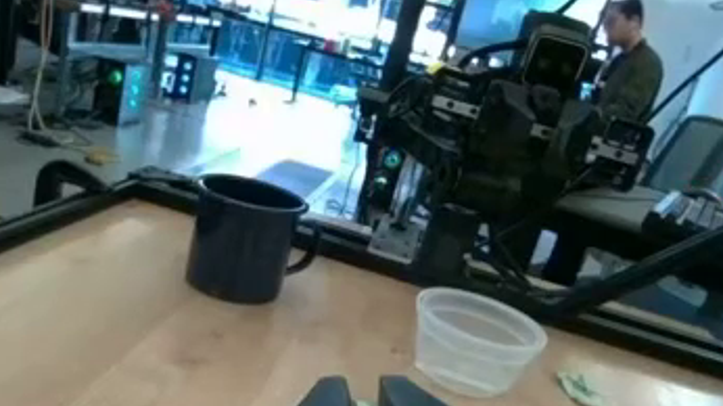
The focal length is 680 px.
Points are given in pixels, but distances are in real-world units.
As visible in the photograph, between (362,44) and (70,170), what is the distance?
439.9 cm

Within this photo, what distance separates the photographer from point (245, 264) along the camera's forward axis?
567 millimetres

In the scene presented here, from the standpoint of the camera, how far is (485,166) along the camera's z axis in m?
0.732

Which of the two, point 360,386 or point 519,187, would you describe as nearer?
point 360,386

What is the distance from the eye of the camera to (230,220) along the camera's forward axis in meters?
0.556

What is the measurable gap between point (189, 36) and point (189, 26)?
2.88 inches

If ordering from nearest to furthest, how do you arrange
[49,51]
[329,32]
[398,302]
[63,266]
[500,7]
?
[63,266], [398,302], [500,7], [49,51], [329,32]

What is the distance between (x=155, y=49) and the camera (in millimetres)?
4946

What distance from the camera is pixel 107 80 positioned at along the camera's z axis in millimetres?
4820

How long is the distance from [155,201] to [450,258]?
0.345m

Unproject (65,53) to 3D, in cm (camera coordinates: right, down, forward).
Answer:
(-196.2, -99.0, 443.6)

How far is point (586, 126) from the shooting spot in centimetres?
59.5

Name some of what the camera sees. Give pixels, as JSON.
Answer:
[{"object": "person", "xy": [632, 49]}, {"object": "narrow slit", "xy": [366, 400]}]

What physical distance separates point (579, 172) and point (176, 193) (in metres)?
0.443

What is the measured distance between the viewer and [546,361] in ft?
2.106

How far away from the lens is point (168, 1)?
4823 millimetres

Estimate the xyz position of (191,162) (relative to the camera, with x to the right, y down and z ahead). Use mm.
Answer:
(-1044, -247, 4107)

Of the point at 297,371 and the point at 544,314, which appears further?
the point at 544,314
